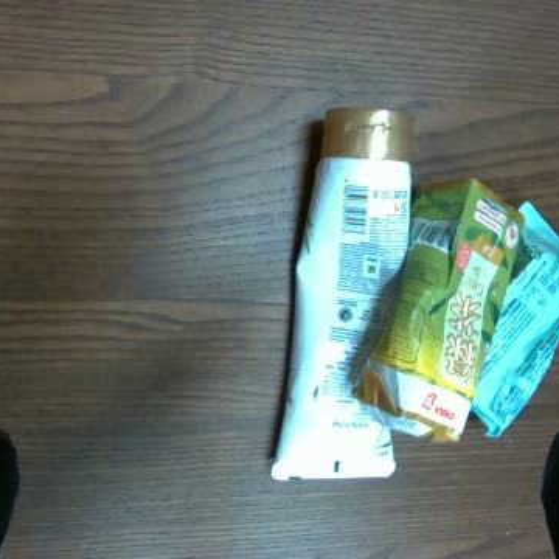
**Question:** with the packet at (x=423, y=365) as reference, is the white barcode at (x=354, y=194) up or down in the image
A: down
B: up
**Answer:** B: up

**Question:** In the image, to move the tube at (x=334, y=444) to the white barcode, is the direction down or up?
A: down
B: up
**Answer:** B: up

**Question:** From the camera's view, to reach the packet, which way must the tube travel horizontally?
A: right
B: left
**Answer:** A: right

